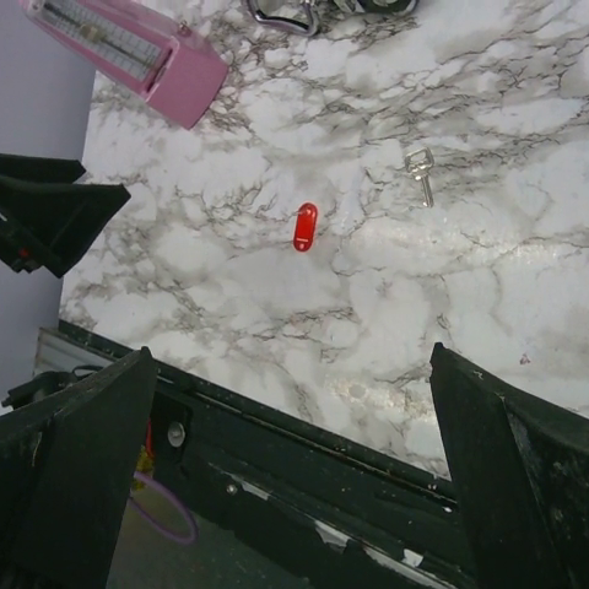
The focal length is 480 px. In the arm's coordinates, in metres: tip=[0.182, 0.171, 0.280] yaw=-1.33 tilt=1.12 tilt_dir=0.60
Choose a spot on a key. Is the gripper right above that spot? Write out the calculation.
Key: pixel (421, 160)
Where the gripper would land: (514, 359)
Gap right in the picture ~ -0.064 m
Gap up in the picture ~ 0.171 m
Picture right, in the arm's axes = (cos(yaw), sin(yaw)) = (cos(-1.33), sin(-1.33)) = (0.238, -0.971)
Picture up, in the arm's axes = (-sin(yaw), cos(yaw)) = (0.971, 0.238)
Move = gap right * picture right + gap up * picture up = -0.064 * (0.238, -0.971) + 0.171 * (0.971, 0.238) = (0.151, 0.103) m
Goal = tip + move = (0.182, 0.171) + (0.151, 0.103) = (0.333, 0.274) m
Distance to move = sqrt(0.151**2 + 0.103**2) = 0.183 m
Lined up (within 0.02 m)? 0.183 >= 0.02, so no
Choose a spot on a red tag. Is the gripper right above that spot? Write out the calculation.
Red tag: pixel (309, 214)
Where the gripper would land: (514, 359)
Gap right in the picture ~ -0.183 m
Gap up in the picture ~ 0.145 m
Picture right, in the arm's axes = (cos(yaw), sin(yaw)) = (cos(-1.33), sin(-1.33)) = (0.238, -0.971)
Picture up, in the arm's axes = (-sin(yaw), cos(yaw)) = (0.971, 0.238)
Move = gap right * picture right + gap up * picture up = -0.183 * (0.238, -0.971) + 0.145 * (0.971, 0.238) = (0.097, 0.212) m
Goal = tip + move = (0.182, 0.171) + (0.097, 0.212) = (0.279, 0.383) m
Distance to move = sqrt(0.097**2 + 0.212**2) = 0.233 m
Lined up (within 0.02 m)? 0.233 >= 0.02, so no
